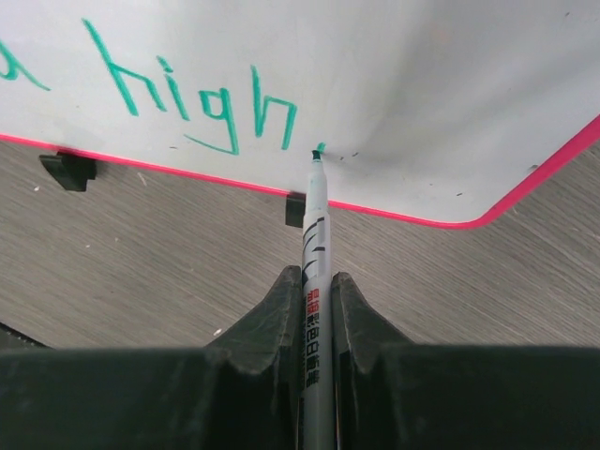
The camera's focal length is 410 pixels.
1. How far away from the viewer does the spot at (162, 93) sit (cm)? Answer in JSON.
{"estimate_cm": 15.9}
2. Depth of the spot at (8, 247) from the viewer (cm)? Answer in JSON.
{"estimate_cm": 30.8}
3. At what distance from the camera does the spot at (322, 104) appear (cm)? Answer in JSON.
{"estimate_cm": 14.0}
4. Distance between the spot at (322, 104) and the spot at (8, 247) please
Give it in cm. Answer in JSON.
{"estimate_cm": 28.2}
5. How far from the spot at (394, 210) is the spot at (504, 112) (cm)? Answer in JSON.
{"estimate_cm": 9.9}
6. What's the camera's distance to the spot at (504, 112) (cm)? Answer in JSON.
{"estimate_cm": 11.8}
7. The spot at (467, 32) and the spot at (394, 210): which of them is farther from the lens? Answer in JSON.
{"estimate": "spot at (394, 210)"}
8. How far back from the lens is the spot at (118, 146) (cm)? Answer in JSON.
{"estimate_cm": 22.0}
